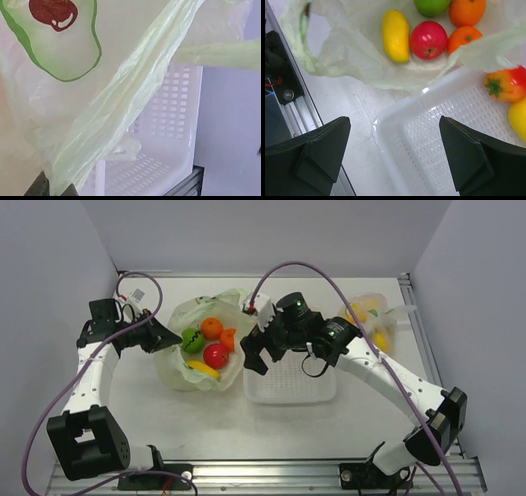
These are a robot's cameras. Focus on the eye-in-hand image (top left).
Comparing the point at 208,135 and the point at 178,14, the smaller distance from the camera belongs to the point at 178,14.
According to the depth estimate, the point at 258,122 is 92.7 cm from the camera.
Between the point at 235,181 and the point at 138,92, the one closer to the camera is the point at 138,92.
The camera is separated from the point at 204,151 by 99.5 cm.
